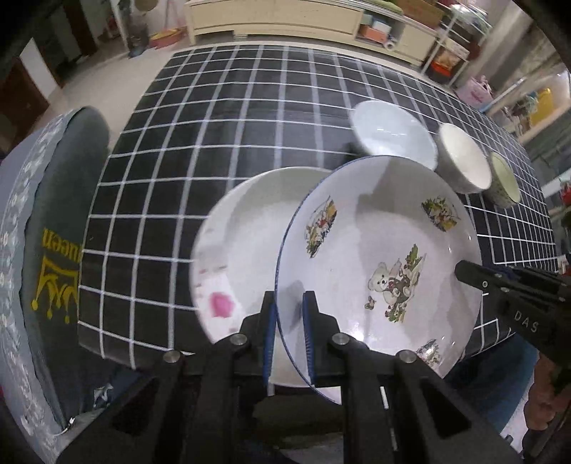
depth reading for the bear plate at <378, 257> (meters):
0.16
more distant: point <190, 95> or point <379, 94>:
point <379, 94>
point <430, 356> observed depth (meters):
0.13
